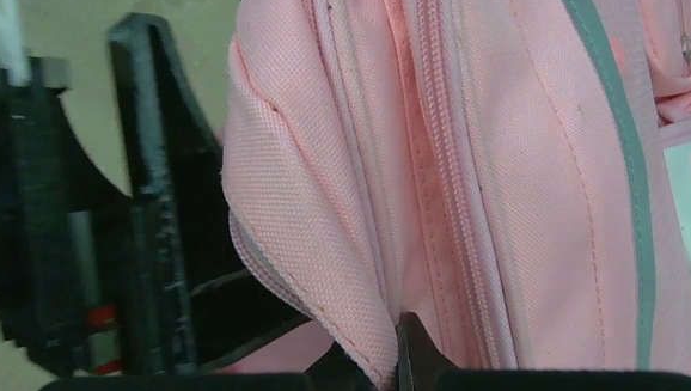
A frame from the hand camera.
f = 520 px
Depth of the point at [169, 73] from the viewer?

0.146 meters

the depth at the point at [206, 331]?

0.152 meters

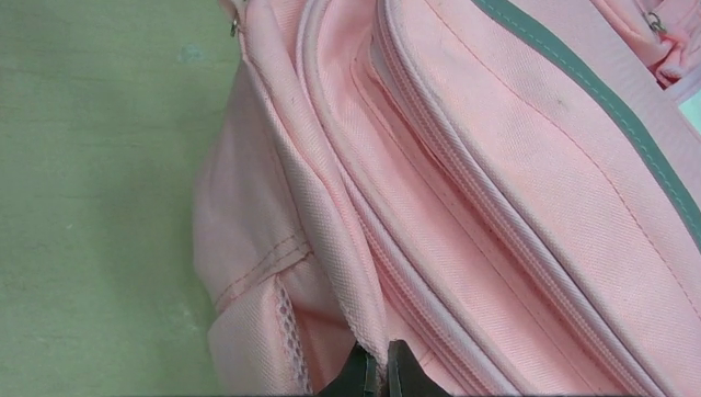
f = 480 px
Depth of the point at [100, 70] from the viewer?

0.298 meters

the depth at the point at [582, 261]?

0.147 meters

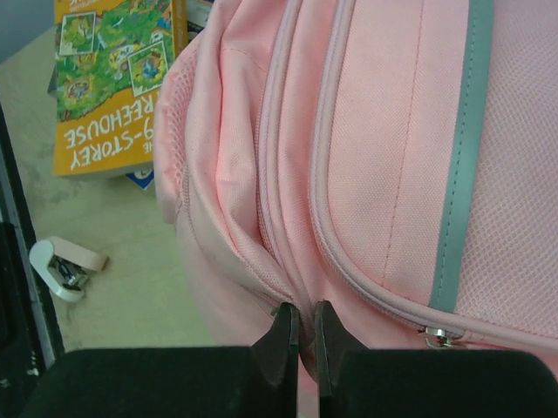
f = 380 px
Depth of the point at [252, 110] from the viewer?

0.158 meters

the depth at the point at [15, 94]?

0.503 meters

